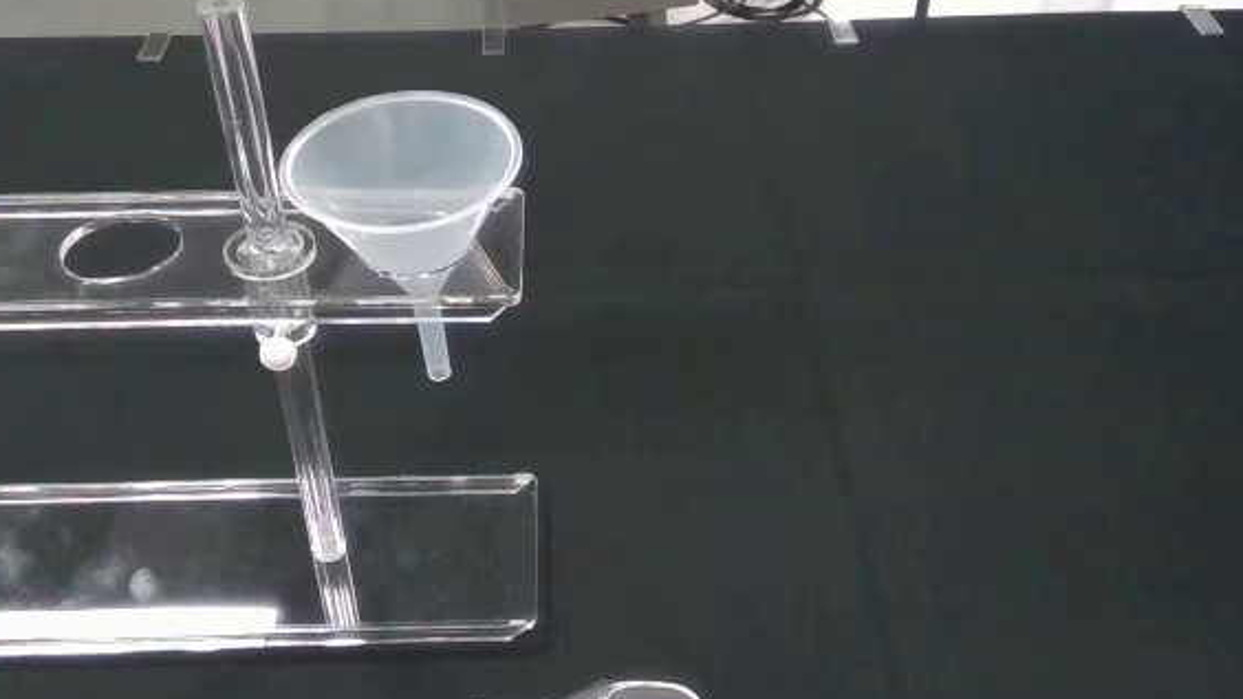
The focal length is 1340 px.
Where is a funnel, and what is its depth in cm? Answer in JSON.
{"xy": [404, 190], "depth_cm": 52.1}
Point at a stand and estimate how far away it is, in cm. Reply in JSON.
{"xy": [133, 250], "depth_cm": 54.2}
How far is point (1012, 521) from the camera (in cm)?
66.1
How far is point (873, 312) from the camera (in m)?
0.787
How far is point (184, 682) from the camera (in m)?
0.591
